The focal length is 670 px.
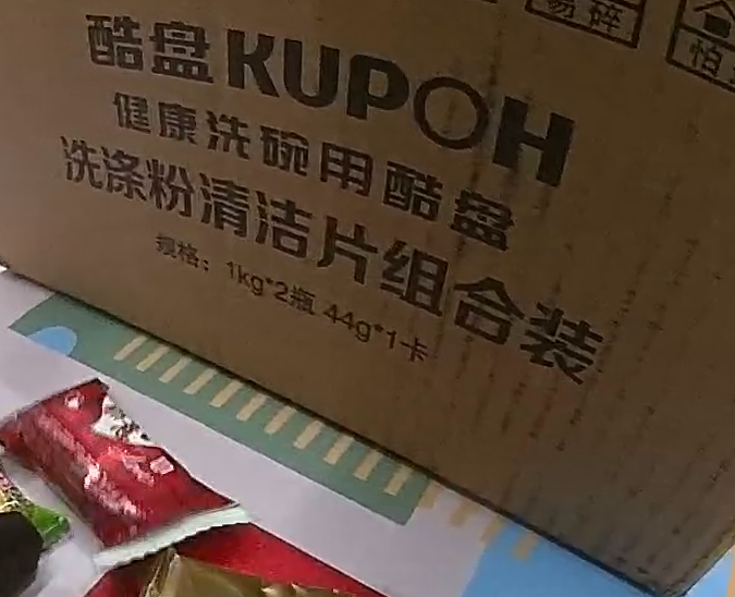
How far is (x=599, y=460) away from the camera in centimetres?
12.9

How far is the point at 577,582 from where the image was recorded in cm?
14.2

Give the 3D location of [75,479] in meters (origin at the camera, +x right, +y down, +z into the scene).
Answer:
(-0.061, 0.037, 0.127)

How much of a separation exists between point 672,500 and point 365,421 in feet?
0.243

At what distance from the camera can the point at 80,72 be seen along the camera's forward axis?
5.59 inches

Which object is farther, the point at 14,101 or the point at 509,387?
the point at 14,101

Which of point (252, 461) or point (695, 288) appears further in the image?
point (252, 461)

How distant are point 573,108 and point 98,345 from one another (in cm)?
14.7

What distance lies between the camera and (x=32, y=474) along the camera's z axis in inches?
5.44

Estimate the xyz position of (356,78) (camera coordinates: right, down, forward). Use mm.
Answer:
(-1, -39, 113)

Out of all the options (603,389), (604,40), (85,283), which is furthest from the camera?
(85,283)

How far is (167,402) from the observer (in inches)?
6.70

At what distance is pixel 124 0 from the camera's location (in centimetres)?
12.5

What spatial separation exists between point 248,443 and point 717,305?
11.4 centimetres

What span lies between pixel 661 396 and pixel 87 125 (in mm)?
138

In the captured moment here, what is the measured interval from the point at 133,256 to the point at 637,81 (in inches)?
5.09

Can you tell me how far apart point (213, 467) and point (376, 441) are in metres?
0.040

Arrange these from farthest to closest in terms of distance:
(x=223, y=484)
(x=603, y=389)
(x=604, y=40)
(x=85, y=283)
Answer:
(x=85, y=283)
(x=223, y=484)
(x=603, y=389)
(x=604, y=40)

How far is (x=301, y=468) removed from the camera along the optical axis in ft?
0.519

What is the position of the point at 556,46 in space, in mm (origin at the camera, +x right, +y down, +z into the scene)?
(29, -39, 94)

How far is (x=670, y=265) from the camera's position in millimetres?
103

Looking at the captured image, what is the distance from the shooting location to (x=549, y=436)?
0.133 metres

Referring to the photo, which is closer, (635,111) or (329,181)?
(635,111)
